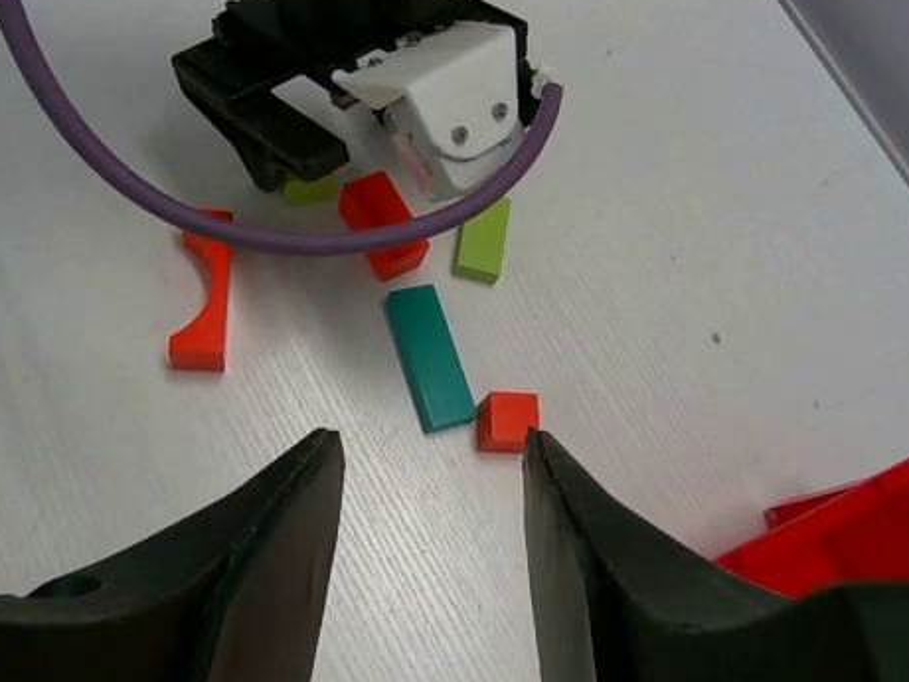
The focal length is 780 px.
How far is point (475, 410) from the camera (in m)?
0.393
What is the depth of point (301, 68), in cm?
31.4
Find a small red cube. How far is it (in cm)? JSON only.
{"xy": [510, 412], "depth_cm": 38.1}
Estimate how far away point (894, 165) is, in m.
0.559
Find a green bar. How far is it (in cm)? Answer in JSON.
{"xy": [479, 248], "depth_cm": 42.5}
